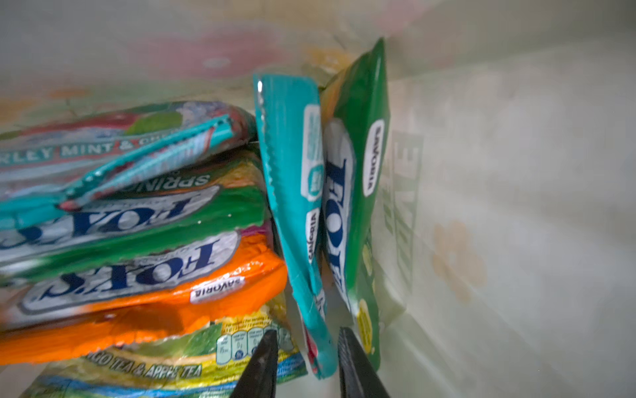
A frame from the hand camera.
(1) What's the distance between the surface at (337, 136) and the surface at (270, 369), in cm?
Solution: 9 centimeters
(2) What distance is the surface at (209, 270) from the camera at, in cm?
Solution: 11 centimeters
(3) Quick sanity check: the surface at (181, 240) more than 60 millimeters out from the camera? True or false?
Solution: True
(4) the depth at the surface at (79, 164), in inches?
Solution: 4 inches
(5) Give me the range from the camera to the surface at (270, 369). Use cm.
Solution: 8 centimeters
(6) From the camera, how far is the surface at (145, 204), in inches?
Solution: 5 inches
